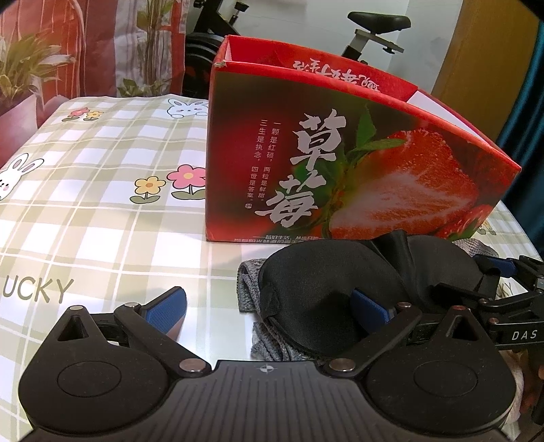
**Estimate the camera's range to the glossy green-and-white checked tablecloth @ (101, 211).**
18.9 cm

**how far away is the spot at (193, 105) from the camera in this shot**
37.5 cm

**Tell me which of the spot at (242, 324) and the spot at (194, 35) sits nearer to the lens.**
the spot at (242, 324)

**camera-to-black eye mask @ (326, 289) minus camera-to-spot at (402, 311)?**
5.9 cm

**Depth to the strawberry box @ (340, 163), please.**
14.8 cm

**How far away does the spot at (251, 297) sit from the point where this was shot?**
15.7 cm

